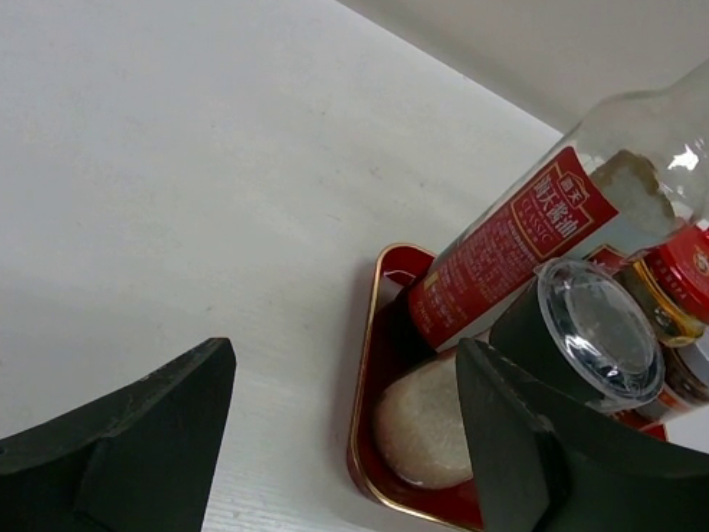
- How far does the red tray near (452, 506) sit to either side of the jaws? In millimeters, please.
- right: 52 mm
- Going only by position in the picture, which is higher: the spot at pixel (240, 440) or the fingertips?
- the fingertips
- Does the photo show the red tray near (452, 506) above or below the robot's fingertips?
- below
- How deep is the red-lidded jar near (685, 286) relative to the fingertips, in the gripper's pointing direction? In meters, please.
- 0.083 m
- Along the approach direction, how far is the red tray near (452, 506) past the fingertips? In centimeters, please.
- 1.4 cm
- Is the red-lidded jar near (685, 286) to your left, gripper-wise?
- no
